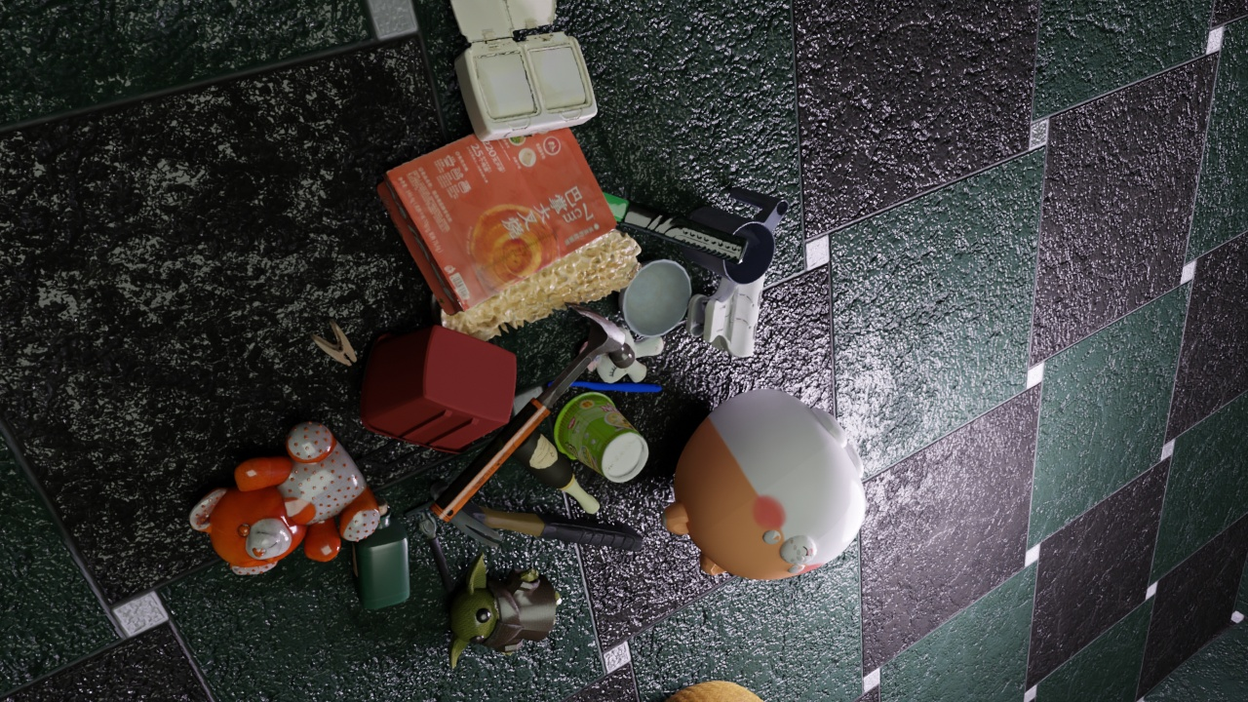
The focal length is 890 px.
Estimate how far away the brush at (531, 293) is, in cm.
107.3
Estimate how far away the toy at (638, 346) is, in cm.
118.9
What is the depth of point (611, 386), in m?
1.20
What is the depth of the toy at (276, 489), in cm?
98.7
